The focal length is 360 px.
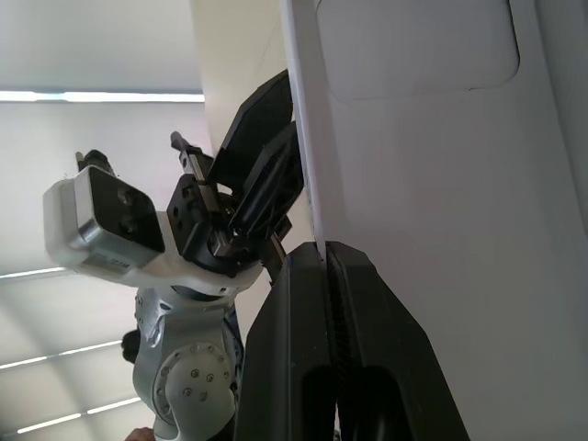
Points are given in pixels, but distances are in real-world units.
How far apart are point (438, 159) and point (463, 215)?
20 mm

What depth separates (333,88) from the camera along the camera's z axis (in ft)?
0.359

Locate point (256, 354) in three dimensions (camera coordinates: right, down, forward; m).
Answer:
(-0.005, 0.023, 0.061)

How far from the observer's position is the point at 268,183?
148mm

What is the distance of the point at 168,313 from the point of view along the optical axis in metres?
0.216

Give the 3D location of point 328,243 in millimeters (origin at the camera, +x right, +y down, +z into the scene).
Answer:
(10, 6, 88)

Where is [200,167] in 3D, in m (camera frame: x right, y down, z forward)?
(-0.044, -0.026, 0.180)

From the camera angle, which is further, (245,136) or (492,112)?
(245,136)

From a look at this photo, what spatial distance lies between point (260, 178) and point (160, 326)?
125 millimetres

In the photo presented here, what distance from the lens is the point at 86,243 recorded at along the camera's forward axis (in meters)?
0.141

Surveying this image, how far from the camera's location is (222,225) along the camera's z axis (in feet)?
0.548

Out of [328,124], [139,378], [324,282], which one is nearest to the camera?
[324,282]

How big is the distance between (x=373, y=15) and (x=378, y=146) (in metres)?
0.043

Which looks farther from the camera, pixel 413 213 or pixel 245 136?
pixel 245 136

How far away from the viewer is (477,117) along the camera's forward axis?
12.1 centimetres

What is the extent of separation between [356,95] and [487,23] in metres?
0.057

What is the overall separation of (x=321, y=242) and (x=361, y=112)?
0.152ft

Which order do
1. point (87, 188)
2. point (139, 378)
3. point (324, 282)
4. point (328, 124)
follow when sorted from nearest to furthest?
point (324, 282) → point (328, 124) → point (87, 188) → point (139, 378)

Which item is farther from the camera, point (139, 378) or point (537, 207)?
point (139, 378)

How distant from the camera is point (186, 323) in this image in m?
0.226

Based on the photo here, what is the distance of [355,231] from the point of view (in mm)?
106

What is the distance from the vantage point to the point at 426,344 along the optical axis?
0.063 m

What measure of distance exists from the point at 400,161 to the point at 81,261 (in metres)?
0.127
